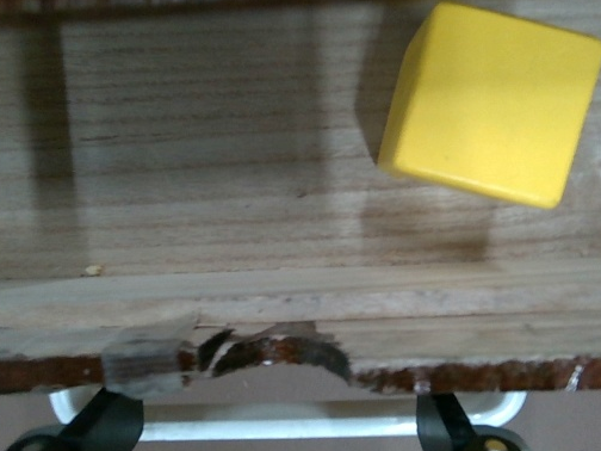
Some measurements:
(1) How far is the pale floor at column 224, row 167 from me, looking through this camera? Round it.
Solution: Maybe 18cm.
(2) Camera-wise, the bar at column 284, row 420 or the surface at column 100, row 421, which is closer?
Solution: It's the surface at column 100, row 421.
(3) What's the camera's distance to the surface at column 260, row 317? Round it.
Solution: Close to 13cm.
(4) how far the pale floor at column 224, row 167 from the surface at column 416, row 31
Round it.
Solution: It comes to 9cm.
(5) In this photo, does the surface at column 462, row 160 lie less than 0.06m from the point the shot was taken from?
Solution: no
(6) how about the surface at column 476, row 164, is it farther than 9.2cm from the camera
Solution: yes
